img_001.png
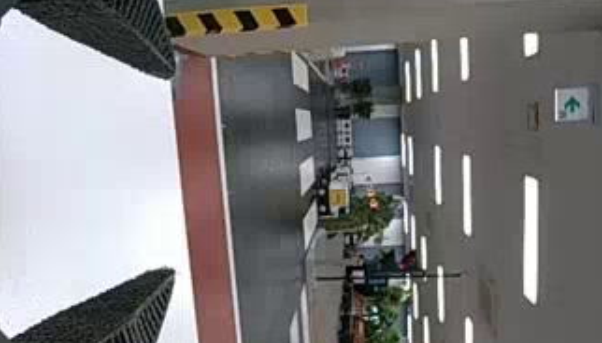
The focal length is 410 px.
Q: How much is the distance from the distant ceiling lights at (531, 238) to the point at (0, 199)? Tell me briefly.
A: My estimate is 14.4 feet.
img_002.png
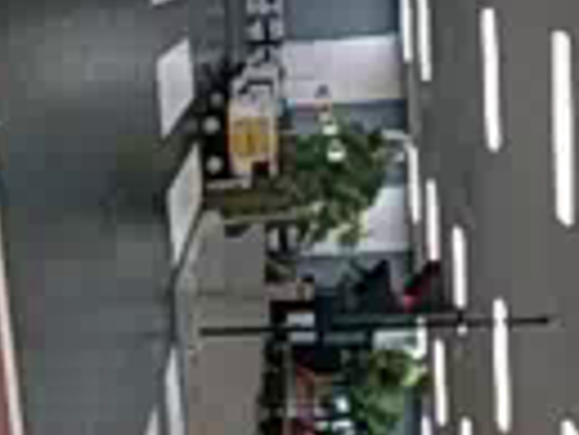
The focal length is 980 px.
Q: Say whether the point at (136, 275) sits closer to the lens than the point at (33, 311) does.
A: No
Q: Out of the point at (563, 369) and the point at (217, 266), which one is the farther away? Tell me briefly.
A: The point at (217, 266) is farther.
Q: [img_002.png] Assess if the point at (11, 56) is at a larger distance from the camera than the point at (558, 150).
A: No
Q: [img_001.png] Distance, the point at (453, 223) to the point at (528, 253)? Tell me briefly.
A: Roughly 11.8 feet.
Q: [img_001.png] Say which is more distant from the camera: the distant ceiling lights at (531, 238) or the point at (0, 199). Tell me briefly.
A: I'd go with the distant ceiling lights at (531, 238).
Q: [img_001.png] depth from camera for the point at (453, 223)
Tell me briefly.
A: It's about 24.5 feet away.
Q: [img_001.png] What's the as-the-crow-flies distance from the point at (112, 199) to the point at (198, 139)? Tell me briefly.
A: ~7.9 feet
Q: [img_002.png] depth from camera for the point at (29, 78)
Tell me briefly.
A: That's 11.9 feet.
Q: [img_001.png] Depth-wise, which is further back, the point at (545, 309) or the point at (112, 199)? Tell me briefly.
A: I think the point at (545, 309).
